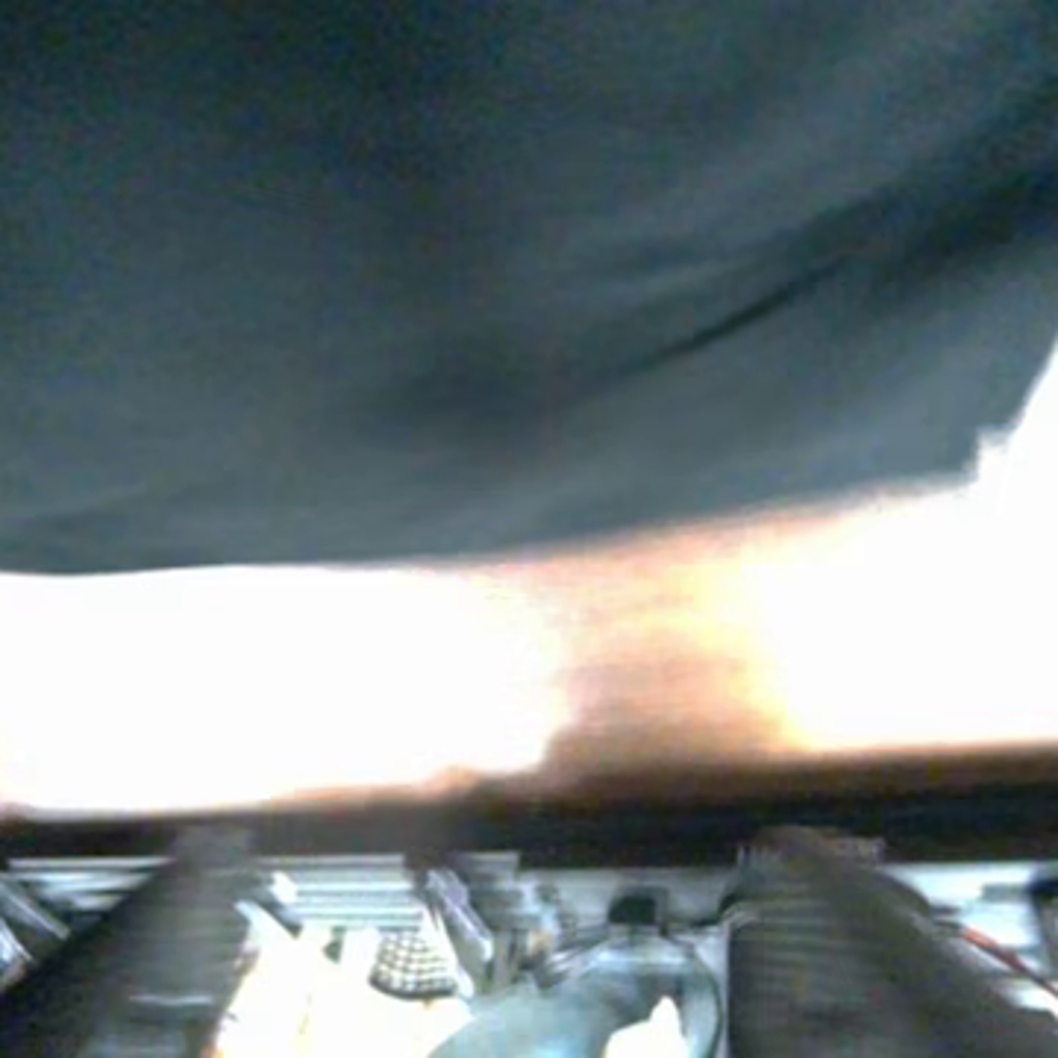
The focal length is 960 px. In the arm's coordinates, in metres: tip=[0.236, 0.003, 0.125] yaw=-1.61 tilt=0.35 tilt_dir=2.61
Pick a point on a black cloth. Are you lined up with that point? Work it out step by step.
Black cloth: pixel (110, 283)
Going straight down, the gripper lands at: (611, 272)
Offset right in the picture ≈ -0.105 m
Offset up in the picture ≈ -0.007 m
Picture right, in the arm's axes = (cos(yaw), sin(yaw)) = (cos(-1.61), sin(-1.61)) = (-0.039, -0.999)
Picture up, in the arm's axes = (-sin(yaw), cos(yaw)) = (0.999, -0.039)
Move = offset right × picture right + offset up × picture up = -0.105 × (-0.039, -0.999) + (-0.007) × (0.999, -0.039) = (-0.003, 0.105) m
Target = tip + move = (0.236, 0.003) + (-0.003, 0.105) = (0.233, 0.108) m
Length of the move = √((-0.003)² + 0.105²) = 0.105 m
Lined up (within 0.02 m)? 0.105 ≥ 0.02, so no
